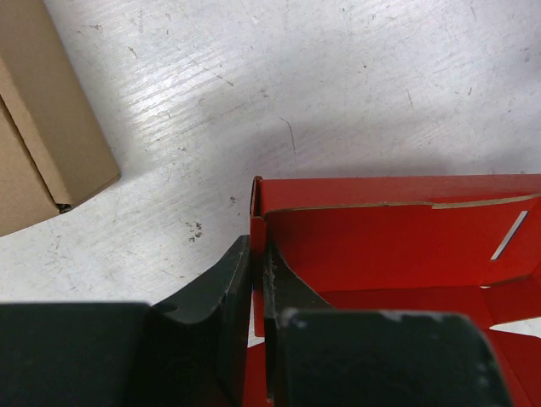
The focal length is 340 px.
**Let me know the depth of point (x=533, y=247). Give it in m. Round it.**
approximately 0.17 m

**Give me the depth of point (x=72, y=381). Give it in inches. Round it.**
approximately 1 in

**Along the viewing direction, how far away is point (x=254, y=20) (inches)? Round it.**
approximately 6 in

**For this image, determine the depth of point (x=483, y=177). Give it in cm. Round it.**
approximately 14 cm

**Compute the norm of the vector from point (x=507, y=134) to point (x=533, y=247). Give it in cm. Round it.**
approximately 7 cm

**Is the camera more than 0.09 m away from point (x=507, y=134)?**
yes

